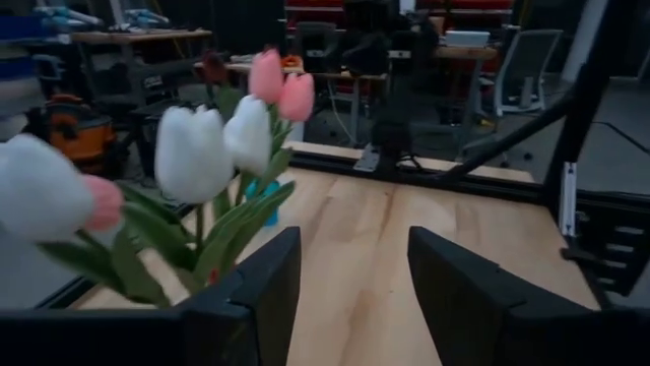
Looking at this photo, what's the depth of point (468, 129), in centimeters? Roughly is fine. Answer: 277 cm
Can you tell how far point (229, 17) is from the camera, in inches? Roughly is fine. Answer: 161 in
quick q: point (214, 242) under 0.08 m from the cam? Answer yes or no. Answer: no
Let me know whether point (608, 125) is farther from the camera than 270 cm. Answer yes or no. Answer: yes
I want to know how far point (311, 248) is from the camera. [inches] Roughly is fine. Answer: 23 in
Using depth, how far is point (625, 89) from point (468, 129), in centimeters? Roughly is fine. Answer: 455 cm
